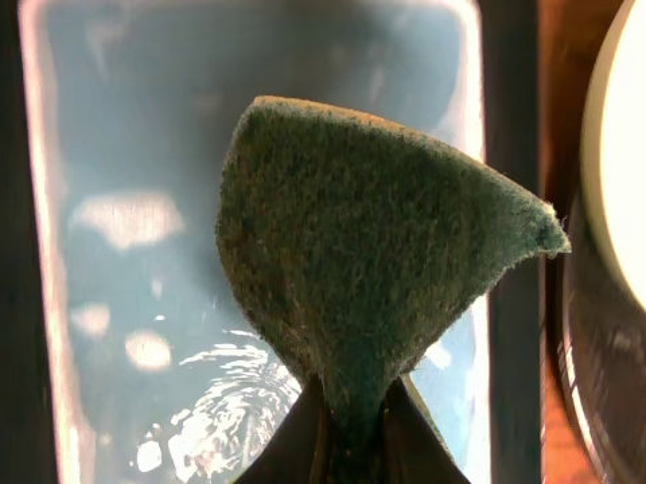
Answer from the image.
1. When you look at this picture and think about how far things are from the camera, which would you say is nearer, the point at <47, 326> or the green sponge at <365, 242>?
The green sponge at <365, 242>.
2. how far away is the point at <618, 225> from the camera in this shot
15.9cm.
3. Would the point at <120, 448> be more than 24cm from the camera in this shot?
No.
